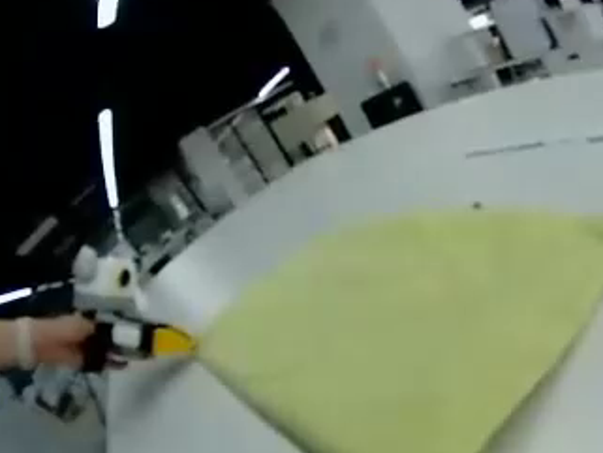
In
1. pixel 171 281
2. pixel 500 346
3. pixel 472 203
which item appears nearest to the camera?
pixel 500 346

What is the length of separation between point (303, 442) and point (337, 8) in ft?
10.85

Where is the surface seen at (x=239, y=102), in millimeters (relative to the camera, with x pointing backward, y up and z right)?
(-5879, 1934, -1036)

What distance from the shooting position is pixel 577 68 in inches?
69.63

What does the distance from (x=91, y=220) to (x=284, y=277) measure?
6.24 meters

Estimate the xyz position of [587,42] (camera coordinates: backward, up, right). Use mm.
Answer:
(-1662, 1203, 1450)

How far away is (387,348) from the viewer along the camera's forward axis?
210mm

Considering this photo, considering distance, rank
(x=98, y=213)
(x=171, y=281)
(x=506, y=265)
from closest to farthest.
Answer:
(x=506, y=265) < (x=171, y=281) < (x=98, y=213)

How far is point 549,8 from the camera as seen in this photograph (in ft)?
6.00

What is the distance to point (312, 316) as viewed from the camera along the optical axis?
1.015 ft

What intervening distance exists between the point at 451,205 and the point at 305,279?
0.16 m

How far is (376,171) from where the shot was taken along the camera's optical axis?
28.67 inches

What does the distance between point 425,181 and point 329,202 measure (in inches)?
9.55

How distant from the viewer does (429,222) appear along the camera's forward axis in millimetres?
346

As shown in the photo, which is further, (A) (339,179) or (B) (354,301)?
(A) (339,179)

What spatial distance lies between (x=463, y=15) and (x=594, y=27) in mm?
1515

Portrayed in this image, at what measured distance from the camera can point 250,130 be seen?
623.3cm

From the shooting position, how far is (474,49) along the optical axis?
2.33m

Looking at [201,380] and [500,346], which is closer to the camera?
[500,346]

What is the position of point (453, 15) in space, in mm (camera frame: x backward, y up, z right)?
(-2918, 1915, 1108)

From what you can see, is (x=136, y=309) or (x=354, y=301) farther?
(x=136, y=309)

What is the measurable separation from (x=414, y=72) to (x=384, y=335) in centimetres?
285.4

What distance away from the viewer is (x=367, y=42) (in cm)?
284.7
